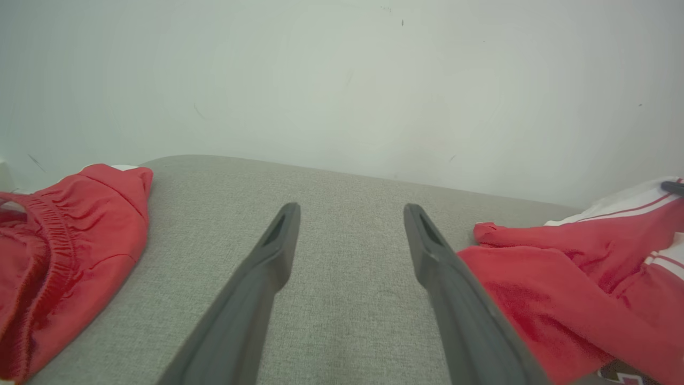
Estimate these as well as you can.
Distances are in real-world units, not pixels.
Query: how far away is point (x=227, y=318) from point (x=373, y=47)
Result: Measured in 3D, the distance from point (x=373, y=47) to point (x=227, y=318) is 54.7 centimeters.
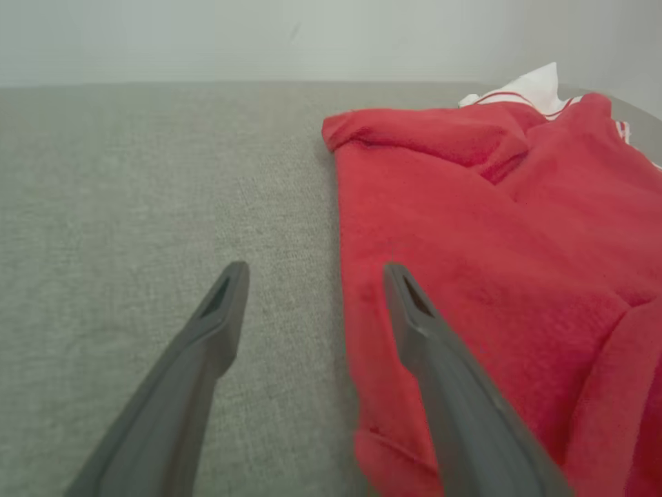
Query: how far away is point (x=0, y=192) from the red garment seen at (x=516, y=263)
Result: Measured in 3D, the distance from the red garment seen at (x=516, y=263) to point (x=0, y=192) is 22.9 centimeters.
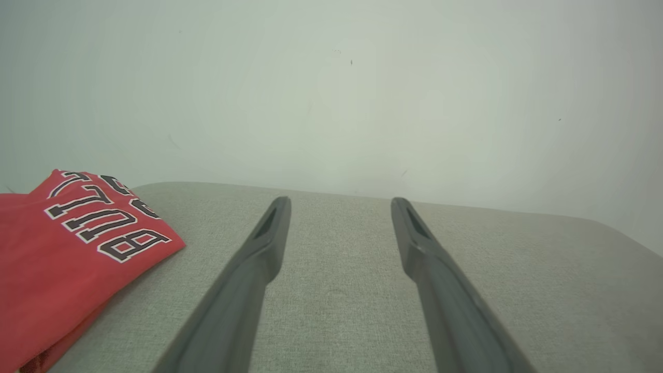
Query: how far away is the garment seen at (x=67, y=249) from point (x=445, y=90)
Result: Measured in 3D, the distance from point (x=445, y=90) to the garment seen at (x=67, y=249) is 69.1 centimeters.
